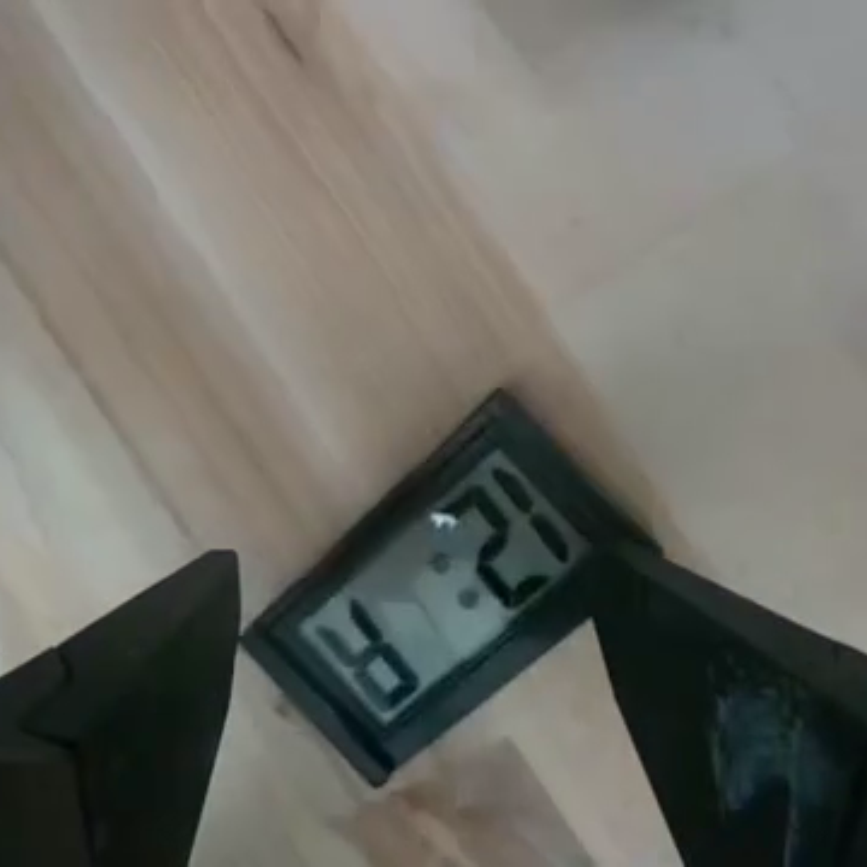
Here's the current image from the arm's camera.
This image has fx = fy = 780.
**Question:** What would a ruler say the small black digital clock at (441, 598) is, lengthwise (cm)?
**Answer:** 6.4 cm.

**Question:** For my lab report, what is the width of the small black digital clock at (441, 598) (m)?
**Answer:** 0.036 m.

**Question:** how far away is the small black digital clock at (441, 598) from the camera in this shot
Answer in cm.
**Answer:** 13.0 cm.

